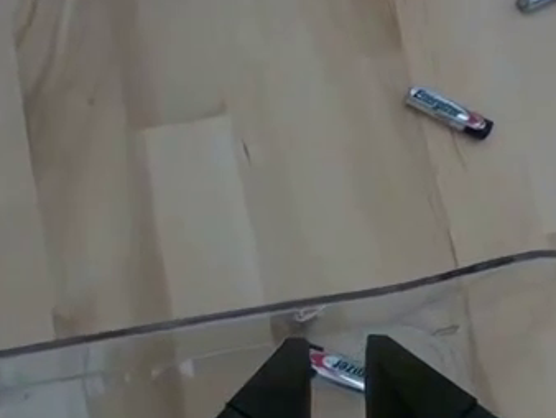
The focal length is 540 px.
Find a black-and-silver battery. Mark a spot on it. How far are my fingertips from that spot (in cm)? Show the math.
Where the fingertips would meet: pixel (328, 355), depth ≈ 10.9 cm
Black-and-silver battery: pixel (425, 99), depth ≈ 25.6 cm
Forward = object depth - fingertip depth = 25.6 - 10.9 = 14.7 cm
Right of the fingertips ≈ 6.1 cm
Down from the fingertips ≈ -9.7 cm
Straight-line distance = √(forward² + right² + down²) = √(14.7² + 6.1² + (-9.7)²) = 18.6 cm
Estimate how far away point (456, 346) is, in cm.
24.3
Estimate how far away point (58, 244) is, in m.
0.237
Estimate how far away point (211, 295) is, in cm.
23.8
